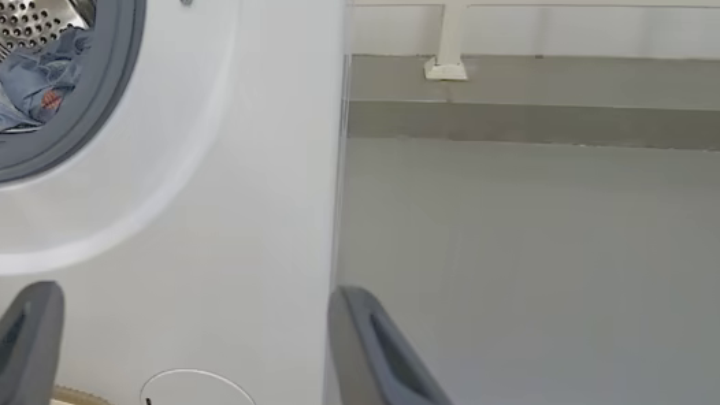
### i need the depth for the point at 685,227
1071 mm

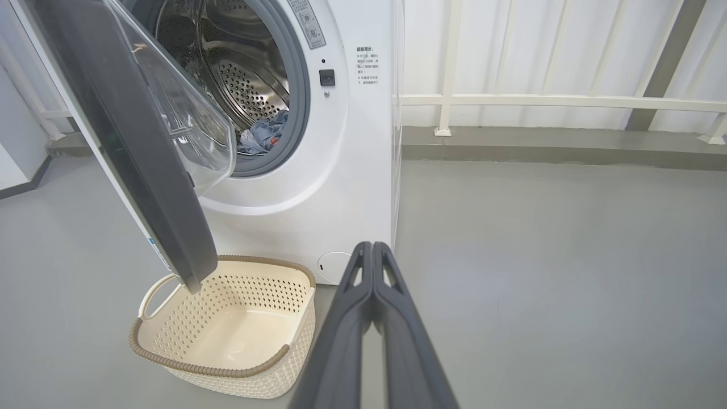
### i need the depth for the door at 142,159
176 mm

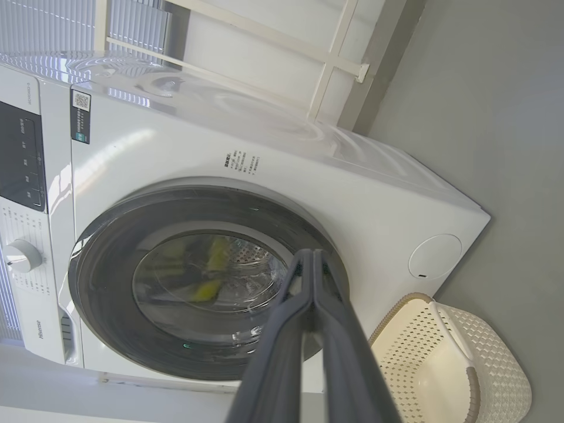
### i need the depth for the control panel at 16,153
406 mm

